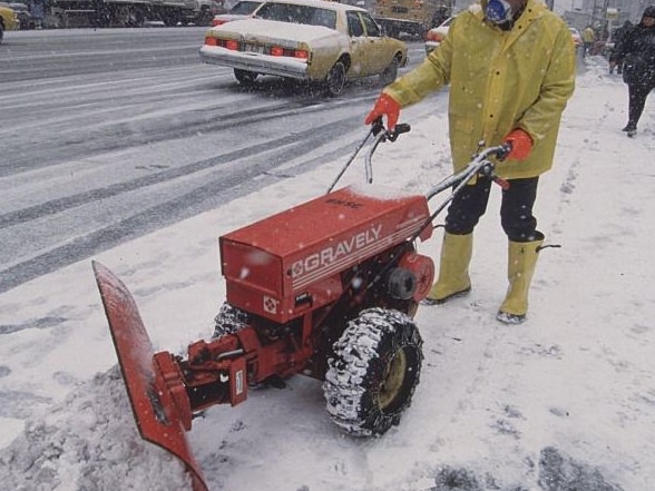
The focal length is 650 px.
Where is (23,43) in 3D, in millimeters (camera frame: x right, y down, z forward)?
(-8668, -5790, 19184)

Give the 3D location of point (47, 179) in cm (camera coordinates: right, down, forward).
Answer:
(-256, -61, 615)

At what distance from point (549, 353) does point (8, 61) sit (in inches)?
574

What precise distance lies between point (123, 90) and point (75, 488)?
33.7 ft

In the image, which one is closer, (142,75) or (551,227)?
(551,227)

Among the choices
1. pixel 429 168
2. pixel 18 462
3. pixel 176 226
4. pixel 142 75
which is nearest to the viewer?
pixel 18 462

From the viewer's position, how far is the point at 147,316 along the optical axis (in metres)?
3.70

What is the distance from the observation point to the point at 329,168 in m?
7.04

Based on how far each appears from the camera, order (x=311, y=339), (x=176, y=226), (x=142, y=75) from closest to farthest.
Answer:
(x=311, y=339)
(x=176, y=226)
(x=142, y=75)

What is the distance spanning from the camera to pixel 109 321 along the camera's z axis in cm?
205

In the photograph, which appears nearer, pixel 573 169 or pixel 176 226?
pixel 176 226

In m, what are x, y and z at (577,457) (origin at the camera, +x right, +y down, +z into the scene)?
(1.07, 0.91, 2.72)

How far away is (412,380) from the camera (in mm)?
2820

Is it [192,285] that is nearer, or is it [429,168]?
[192,285]

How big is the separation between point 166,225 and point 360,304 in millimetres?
2687

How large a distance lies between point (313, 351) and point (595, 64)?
27500 mm

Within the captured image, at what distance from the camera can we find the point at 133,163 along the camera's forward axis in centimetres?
686

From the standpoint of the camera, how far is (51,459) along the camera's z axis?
2.27m

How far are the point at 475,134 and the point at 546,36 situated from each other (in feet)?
2.10

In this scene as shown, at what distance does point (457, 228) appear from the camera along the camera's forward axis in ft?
13.1

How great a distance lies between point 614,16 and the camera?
49590mm

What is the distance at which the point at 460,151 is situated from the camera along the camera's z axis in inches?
145

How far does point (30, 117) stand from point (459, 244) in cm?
689
